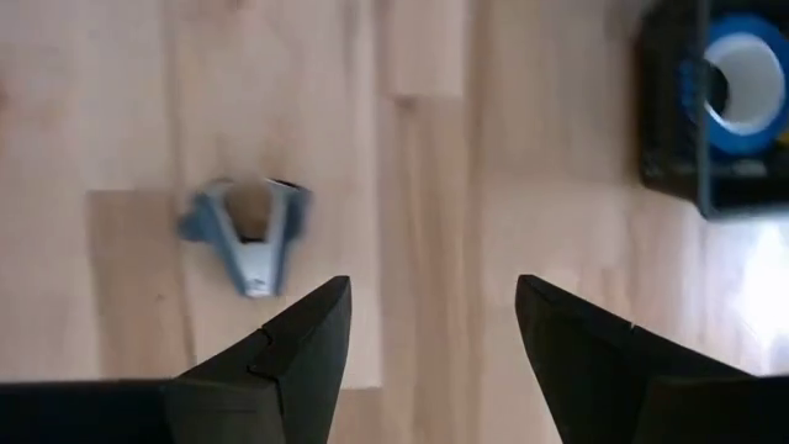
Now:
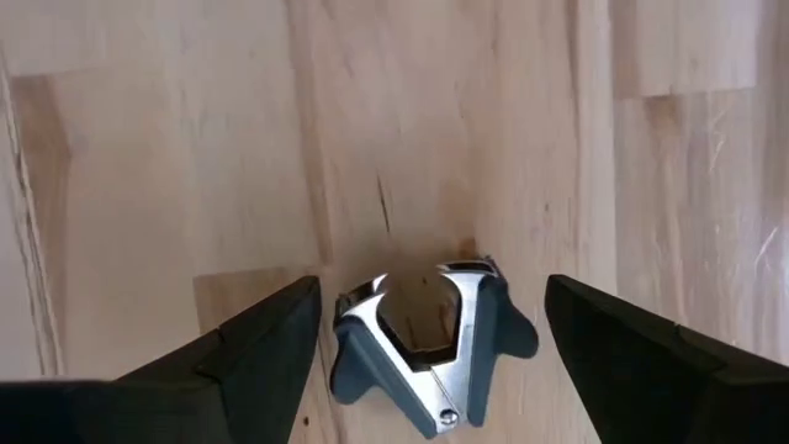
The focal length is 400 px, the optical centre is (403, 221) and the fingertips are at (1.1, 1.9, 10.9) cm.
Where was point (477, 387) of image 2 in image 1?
[279, 265]
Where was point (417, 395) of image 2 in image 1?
[237, 259]
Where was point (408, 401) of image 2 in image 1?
[231, 261]
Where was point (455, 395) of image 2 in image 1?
[264, 269]
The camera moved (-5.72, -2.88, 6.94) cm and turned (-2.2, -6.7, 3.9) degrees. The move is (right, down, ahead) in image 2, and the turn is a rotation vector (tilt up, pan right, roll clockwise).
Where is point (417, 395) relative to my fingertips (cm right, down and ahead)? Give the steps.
Same point in image 1: (237, 259)
Lens distortion: small
Without the rotation = (237, 259) rotated by (2.2, 6.7, -3.9) degrees = (292, 252)
Disparity in y = 252 - 395 = -143 px
Pixels from centre = 252 - 221 = 31 px
Depth = (focal length · move down - pixels from centre · move ahead) / disparity = (400 · (-2.88) - 31 · 6.94) / (-143) = (-1152 - 215.14) / (-143) = -1367.14 / (-143) = 9.6 cm
Right of the camera = (x - centre x) · depth / focal length = (417 - 403) · 9.6 / 400 = 0.3 cm
Down from the camera = (y - centre y) · depth / focal length = (395 - 221) · 9.6 / 400 = 4.2 cm
From the fingertips = (right, down, depth) - fingertips = (0.3, 4.2, 9.6) - (1.1, 1.9, 10.9) = (-0.8, 2.3, -1.3) cm
If I closed now, would that point be between the fingertips? maybe
